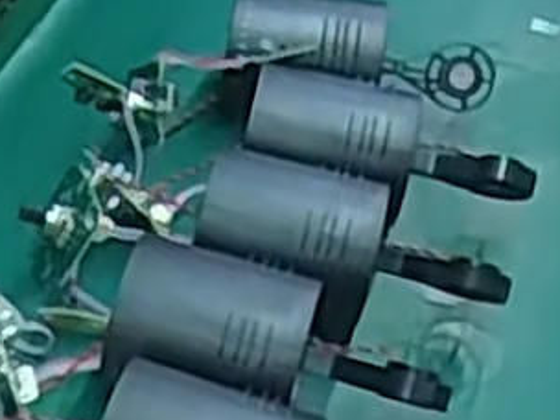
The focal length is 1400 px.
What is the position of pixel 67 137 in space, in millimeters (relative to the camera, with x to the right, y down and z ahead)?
(-86, -30, 563)

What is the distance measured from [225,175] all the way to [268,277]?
0.059 metres

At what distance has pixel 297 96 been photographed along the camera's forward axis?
1.817 feet

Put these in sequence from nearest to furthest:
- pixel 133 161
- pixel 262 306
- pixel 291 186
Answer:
1. pixel 262 306
2. pixel 291 186
3. pixel 133 161

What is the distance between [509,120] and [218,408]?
247 mm

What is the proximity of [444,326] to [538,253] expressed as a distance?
0.060 m

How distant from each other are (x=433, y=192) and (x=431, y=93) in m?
0.059

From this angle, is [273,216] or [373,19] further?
[373,19]

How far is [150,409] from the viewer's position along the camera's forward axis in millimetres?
434

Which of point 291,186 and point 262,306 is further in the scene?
point 291,186

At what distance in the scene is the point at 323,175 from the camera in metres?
0.517

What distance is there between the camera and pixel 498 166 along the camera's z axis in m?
0.564

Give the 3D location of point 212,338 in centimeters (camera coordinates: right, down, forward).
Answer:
(-2.2, 4.2, 46.1)

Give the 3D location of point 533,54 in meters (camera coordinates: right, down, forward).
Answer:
(0.123, -0.076, 0.689)

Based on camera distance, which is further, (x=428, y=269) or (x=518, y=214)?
(x=518, y=214)

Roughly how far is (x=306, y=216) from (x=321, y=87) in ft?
0.239

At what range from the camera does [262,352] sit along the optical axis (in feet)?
1.512

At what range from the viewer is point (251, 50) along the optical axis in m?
0.579

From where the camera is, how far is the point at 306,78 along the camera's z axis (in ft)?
1.846

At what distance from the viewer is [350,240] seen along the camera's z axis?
50.6cm

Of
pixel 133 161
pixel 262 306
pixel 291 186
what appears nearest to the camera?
pixel 262 306

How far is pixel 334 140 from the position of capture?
551 mm

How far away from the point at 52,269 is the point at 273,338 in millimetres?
104
